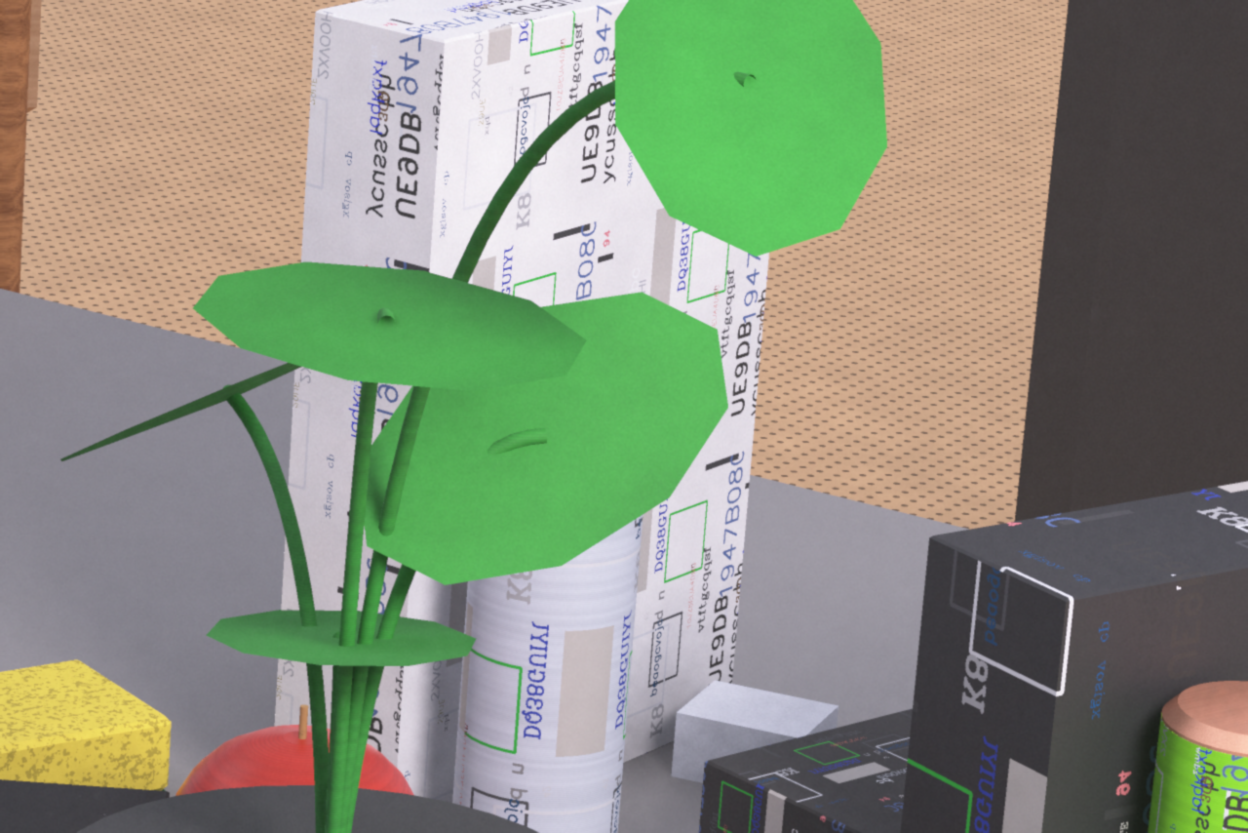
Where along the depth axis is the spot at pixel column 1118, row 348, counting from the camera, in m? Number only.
3.53

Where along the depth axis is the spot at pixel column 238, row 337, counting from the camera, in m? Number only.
1.11

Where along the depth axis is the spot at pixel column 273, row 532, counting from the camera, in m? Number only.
1.89

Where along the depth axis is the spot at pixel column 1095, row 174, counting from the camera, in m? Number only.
3.45

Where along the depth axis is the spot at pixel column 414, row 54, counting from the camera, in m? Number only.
1.51

